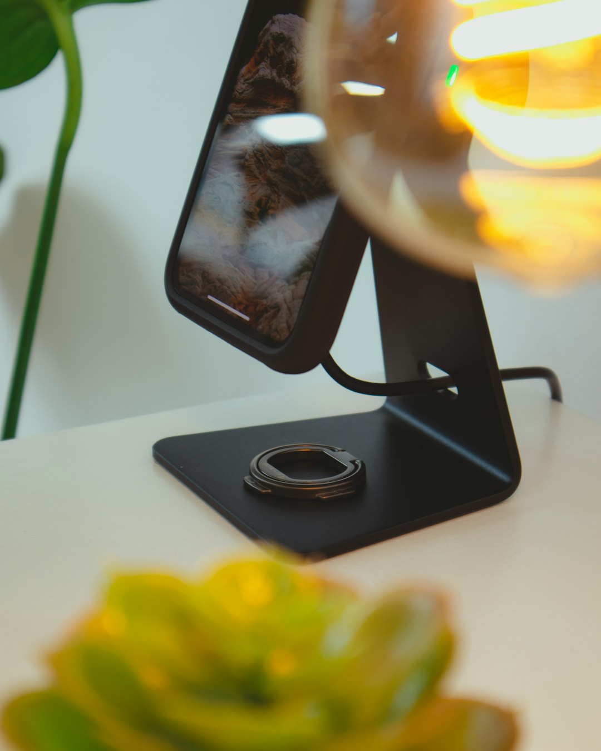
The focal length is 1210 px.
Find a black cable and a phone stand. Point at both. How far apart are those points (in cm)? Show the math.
Black cable: at (432, 381), depth ~ 57.5 cm
Phone stand: at (388, 438), depth ~ 59.8 cm
Offset across the image ~ 3.4 cm
Depth offset = 59.8 - 57.5 = 2.3 cm
Straight-line distance = sqrt(offset across the image**2 + depth offset**2) = sqrt(3.4**2 + 2.3**2) = 4.1 cm
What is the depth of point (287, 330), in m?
0.523
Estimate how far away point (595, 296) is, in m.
0.690
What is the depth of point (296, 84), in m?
0.530
